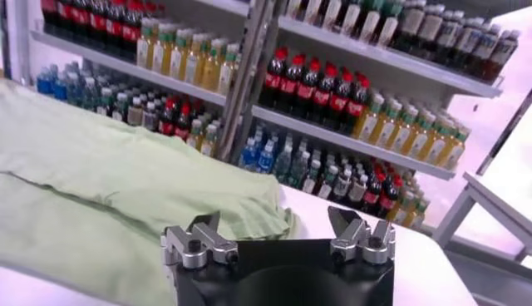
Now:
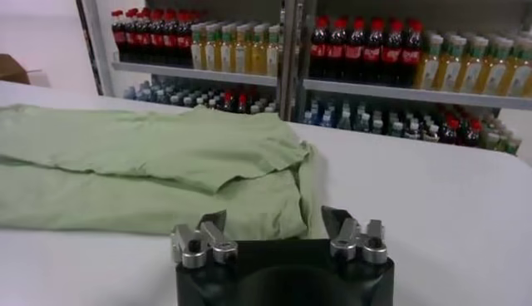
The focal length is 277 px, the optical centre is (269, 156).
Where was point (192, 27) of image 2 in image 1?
[143, 20]
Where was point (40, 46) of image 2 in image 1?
out of view
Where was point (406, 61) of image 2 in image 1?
[350, 111]
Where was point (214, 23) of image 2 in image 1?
[169, 23]
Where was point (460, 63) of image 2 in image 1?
[394, 125]
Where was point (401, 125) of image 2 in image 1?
[336, 170]
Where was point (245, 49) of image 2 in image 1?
[198, 60]
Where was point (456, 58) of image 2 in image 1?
[391, 120]
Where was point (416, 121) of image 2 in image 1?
[349, 168]
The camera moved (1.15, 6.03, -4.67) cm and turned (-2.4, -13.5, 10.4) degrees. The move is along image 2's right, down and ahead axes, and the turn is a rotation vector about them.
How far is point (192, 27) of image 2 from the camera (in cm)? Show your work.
In image 1: (143, 20)
Lens distortion: small
Corrected for the turn = (143, 20) rotated by (2.4, 13.5, -10.4) degrees = (192, 35)
Shift in y = 35 − 27 = 8 px, too small to triangulate
Depth ≈ 121.6 cm
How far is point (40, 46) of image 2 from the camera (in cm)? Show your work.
In image 1: out of view, so can't triangulate
Depth ≈ 221.3 cm
